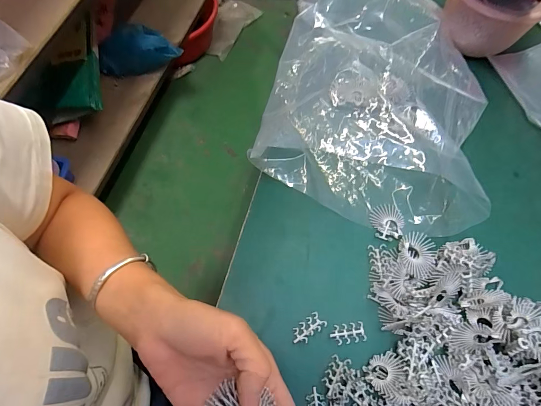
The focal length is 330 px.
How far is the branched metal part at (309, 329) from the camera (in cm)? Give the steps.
Edge pixels: (292, 342), (320, 318)
Real size: about 3.9 cm
Size in pixels = sqrt((320 - 292)^2 + (342 - 318)^2) = 37 px
Distance = focal length * real size / size in pixels = 330 * 3.9 / 37 = 34.8 cm
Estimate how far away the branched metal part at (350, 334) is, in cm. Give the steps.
Edge pixels: (329, 336), (364, 331)
Real size: about 3.8 cm
Size in pixels = sqrt((364 - 329)^2 + (336 - 331)^2) = 35 px
Distance = focal length * real size / size in pixels = 330 * 3.8 / 35 = 35.8 cm
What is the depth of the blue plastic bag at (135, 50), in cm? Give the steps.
Edge pixels: (99, 60), (182, 50)
Real size: about 29.2 cm
Size in pixels = sqrt((182 - 99)^2 + (60 - 50)^2) = 84 px
Distance = focal length * real size / size in pixels = 330 * 29.2 / 84 = 114.7 cm
